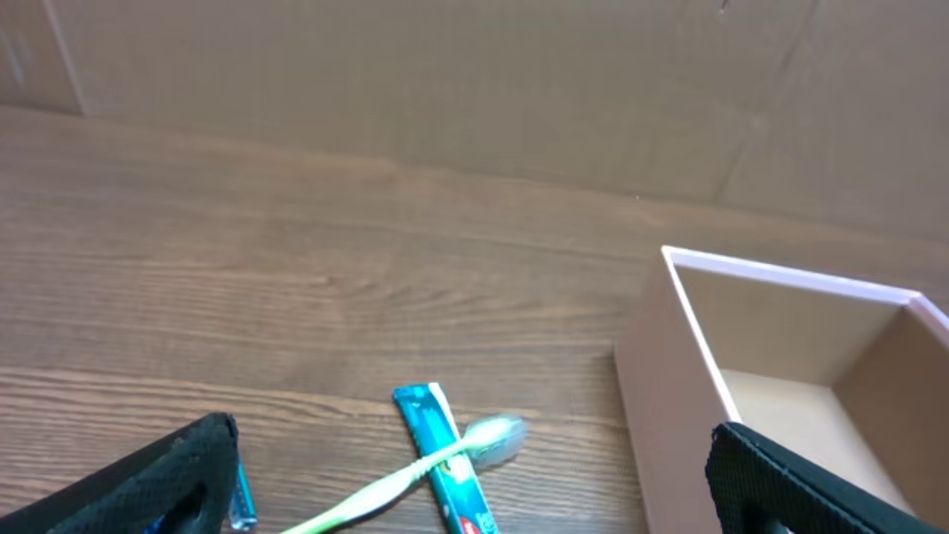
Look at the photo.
Where does the small toothpaste tube located at column 420, row 398 sit, left or right, with respect to the gripper? -> left
What's the left-right and up-down distance between where the gripper is pointing and the toothbrush, in metres? Round it. Just the number. Count left and down as positive. -> [-0.01, 0.14]
What is the projected distance from the fingertips to the toothbrush along the approach direction, in metres? Round it. Just the number. -> 0.14
What forward distance along the approach axis separates the fingertips from the small toothpaste tube located at column 420, row 398, in metres? Round it. Just the number. -> 0.17
